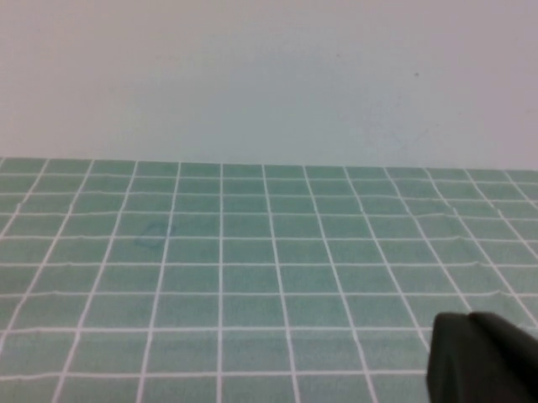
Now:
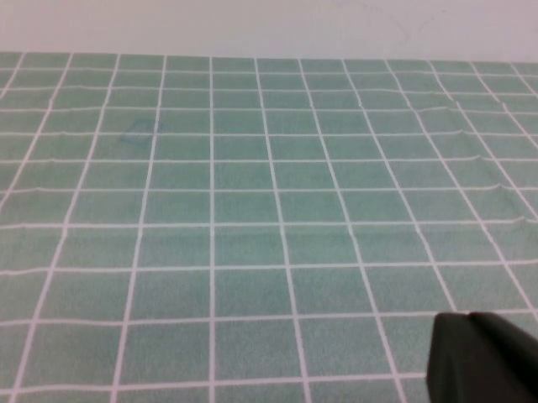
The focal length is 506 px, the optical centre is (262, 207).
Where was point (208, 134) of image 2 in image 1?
[218, 238]
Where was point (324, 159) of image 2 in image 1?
[328, 262]
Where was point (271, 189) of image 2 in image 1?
[278, 292]
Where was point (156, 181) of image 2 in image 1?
[167, 284]
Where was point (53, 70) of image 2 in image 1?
[74, 176]
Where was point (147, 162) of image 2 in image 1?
[159, 265]
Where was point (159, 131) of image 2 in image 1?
[171, 234]
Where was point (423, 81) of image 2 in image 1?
[420, 188]
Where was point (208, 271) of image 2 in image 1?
[215, 377]
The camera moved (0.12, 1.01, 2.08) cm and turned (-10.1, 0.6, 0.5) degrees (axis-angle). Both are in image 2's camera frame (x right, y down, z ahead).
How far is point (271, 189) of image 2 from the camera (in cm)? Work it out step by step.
In image 1: (278, 292)
Lens distortion: small
Corrected for the turn = (278, 292) rotated by (10.1, -0.6, -0.5) degrees = (273, 202)
Disparity in y = 202 - 189 = 13 px
Pixels from centre = 202 - 207 = -5 px
Depth = (focal length × move down - pixels from centre × move ahead) / disparity = (506 × 1.01 - (-5) × 2.08) / 13 = (511.06 - (-10.4)) / 13 = 521.46 / 13 = 40.1 cm
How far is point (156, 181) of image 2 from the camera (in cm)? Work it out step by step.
In image 1: (167, 284)
Lens distortion: small
Corrected for the turn = (167, 284) rotated by (10.1, -0.6, -0.5) degrees = (163, 195)
Disparity in y = 195 - 181 = 14 px
Pixels from centre = 195 - 207 = -12 px
Depth = (focal length × move down - pixels from centre × move ahead) / disparity = (506 × 1.01 - (-12) × 2.08) / 14 = (511.06 - (-24.96)) / 14 = 536.02 / 14 = 38.3 cm
